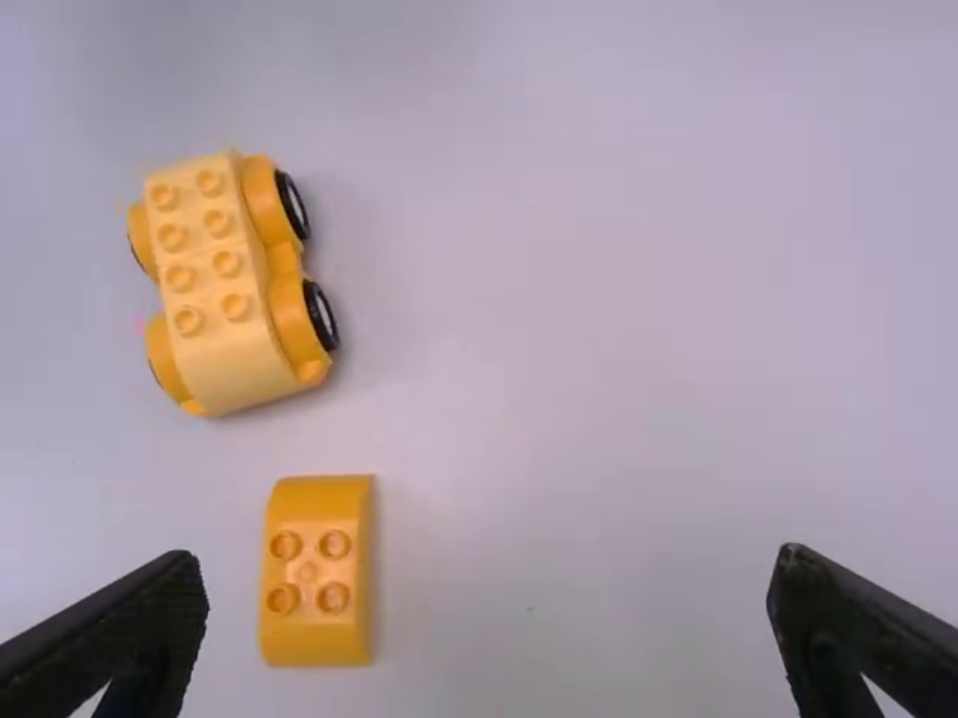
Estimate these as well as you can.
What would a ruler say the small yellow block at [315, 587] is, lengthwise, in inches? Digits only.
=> 2.3
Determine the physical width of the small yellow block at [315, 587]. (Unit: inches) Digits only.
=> 1.3
